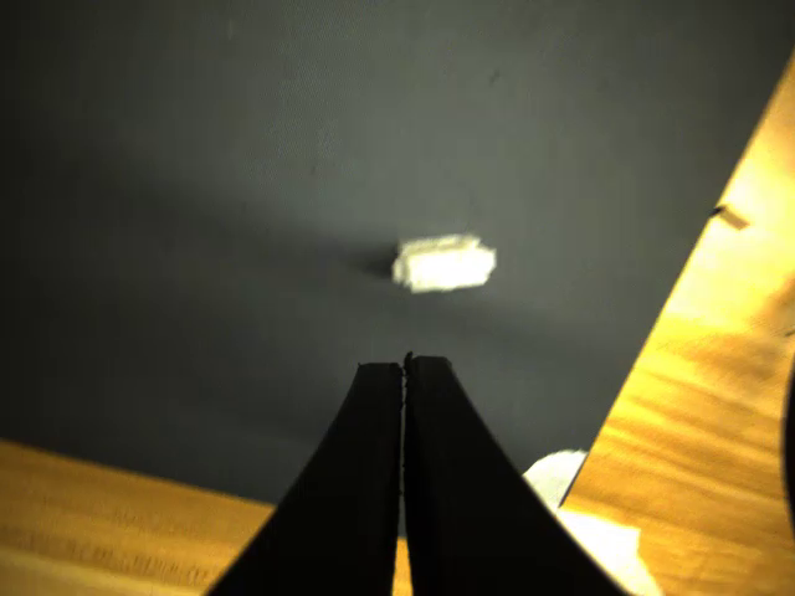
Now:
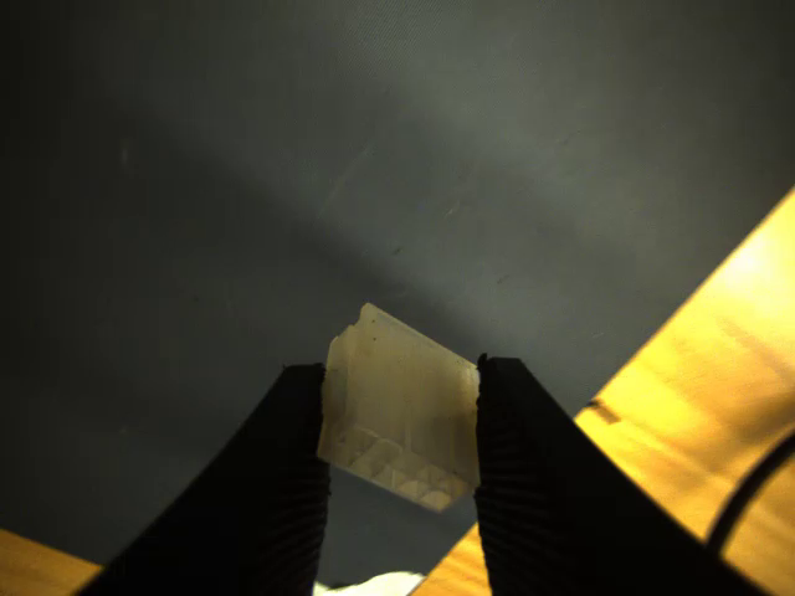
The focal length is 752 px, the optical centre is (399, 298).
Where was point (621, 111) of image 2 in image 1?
[559, 73]
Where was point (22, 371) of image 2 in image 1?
[132, 414]
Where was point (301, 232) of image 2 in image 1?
[339, 231]
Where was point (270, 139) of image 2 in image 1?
[300, 159]
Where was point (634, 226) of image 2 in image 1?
[598, 162]
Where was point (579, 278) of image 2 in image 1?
[570, 216]
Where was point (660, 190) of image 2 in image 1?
[609, 128]
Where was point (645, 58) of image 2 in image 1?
[564, 30]
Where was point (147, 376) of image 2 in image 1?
[237, 394]
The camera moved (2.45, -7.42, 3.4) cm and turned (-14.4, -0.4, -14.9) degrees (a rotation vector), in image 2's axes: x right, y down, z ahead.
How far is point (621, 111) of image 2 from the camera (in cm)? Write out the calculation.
Same point in image 1: (559, 73)
Lens distortion: small
Without the rotation = (559, 73) rotated by (14.4, 0.4, 14.9) degrees = (667, -95)
Disparity in y = -95 - 111 = -206 px
Pixels from centre = -95 - 298 = -393 px
Depth = (focal length * move down - pixels from centre * move ahead) / disparity = (752 * (-7.42) - (-393) * 3.4) / (-206) = (-5579.84 - (-1336.2)) / (-206) = -4243.64 / (-206) = 20.6 cm
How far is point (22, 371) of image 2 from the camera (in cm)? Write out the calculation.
Same point in image 1: (132, 414)
Lens distortion: small
Without the rotation = (132, 414) rotated by (14.4, 0.4, 14.9) degrees = (140, 154)
Disparity in y = 154 - 371 = -217 px
Pixels from centre = 154 - 298 = -144 px
Depth = (focal length * move down - pixels from centre * move ahead) / disparity = (752 * (-7.42) - (-144) * 3.4) / (-217) = (-5579.84 - (-489.6)) / (-217) = -5090.24 / (-217) = 23.5 cm
